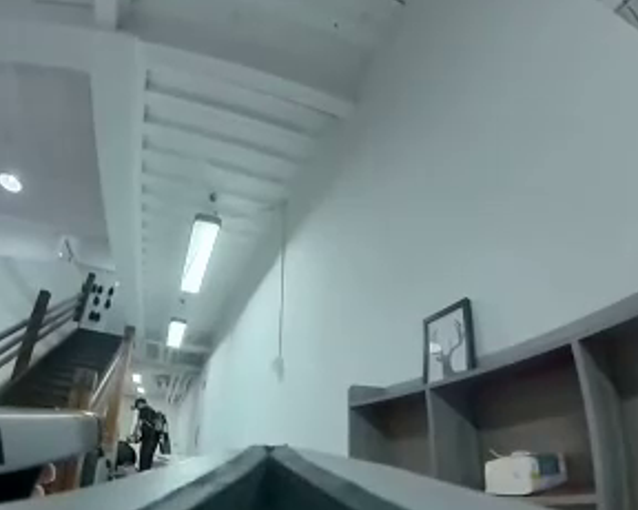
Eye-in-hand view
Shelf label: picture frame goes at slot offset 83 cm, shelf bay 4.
Query: Checking: how far is the point at pixel (x=526, y=471) from my camera right now, in metres?
Result: Around 0.42 m.
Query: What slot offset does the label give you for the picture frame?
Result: 83 cm
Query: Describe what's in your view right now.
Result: I see a tall white wall with a wooden shelf holding a framed deer picture and a small white object, long ceiling lights, a staircase on the left and a person in dark clothes in the background.
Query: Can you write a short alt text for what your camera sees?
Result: A tilted indoor view of a white-walled room with a dark shelf, hanging lights and a staircase.
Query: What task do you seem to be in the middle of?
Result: No clear task is visible, as nothing is plainly being handled and the view points up toward the wall and ceiling.
